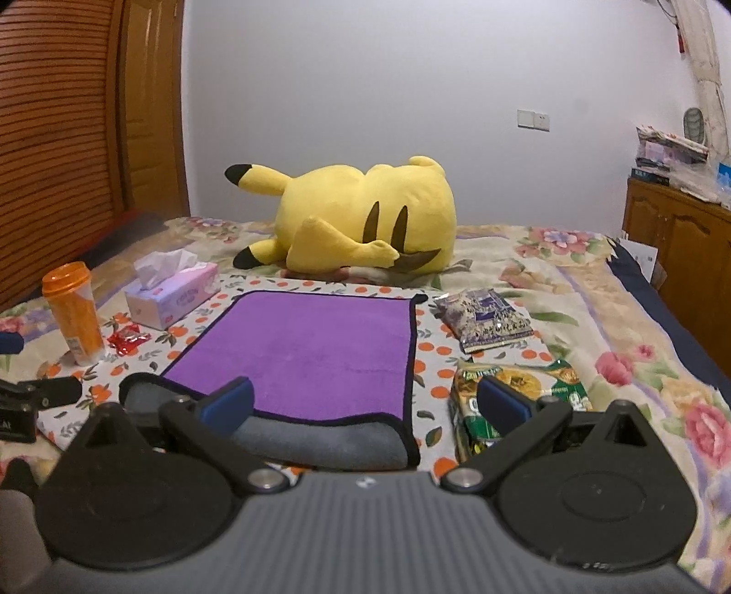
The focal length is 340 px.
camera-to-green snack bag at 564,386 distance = 0.3 m
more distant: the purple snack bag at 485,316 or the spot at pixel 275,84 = The spot at pixel 275,84
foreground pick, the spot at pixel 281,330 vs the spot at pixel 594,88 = The spot at pixel 281,330
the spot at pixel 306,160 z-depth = 1.7 m
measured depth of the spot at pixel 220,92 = 1.6 m
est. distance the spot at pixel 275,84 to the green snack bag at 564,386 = 1.9 m
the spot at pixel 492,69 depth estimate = 1.3 m
